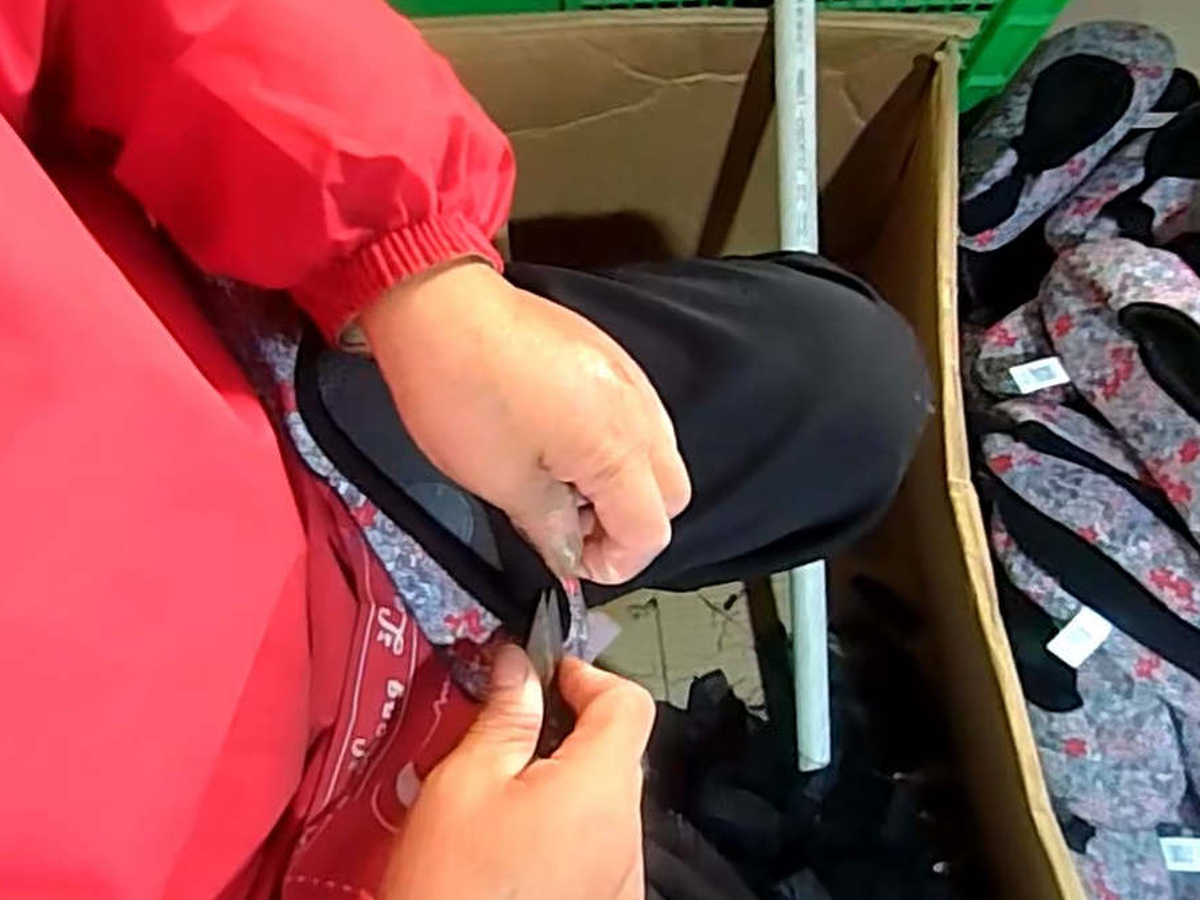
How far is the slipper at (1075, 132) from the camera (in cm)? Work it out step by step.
Opposite edges: (1164, 33), (959, 246)
Physical size parallel to the image plane ≈ 22.2 cm
Apparent size = √((1164 − 959)² + (246 − 33)²) = 296 px
Focal length ≈ 920 px
Distance = focal length × physical size / apparent size = 920 × 22.2 / 296 = 69.0 cm
